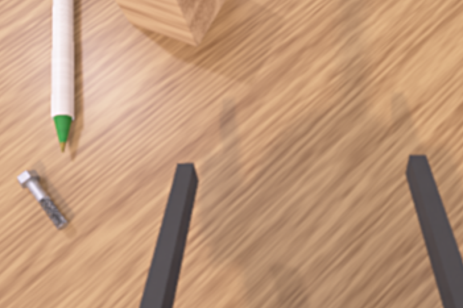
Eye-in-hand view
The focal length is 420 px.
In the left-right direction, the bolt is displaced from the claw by 4.5 inches to the left.
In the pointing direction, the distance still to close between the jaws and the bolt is 0.7 inches.
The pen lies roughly 5.6 inches from the fingertips.
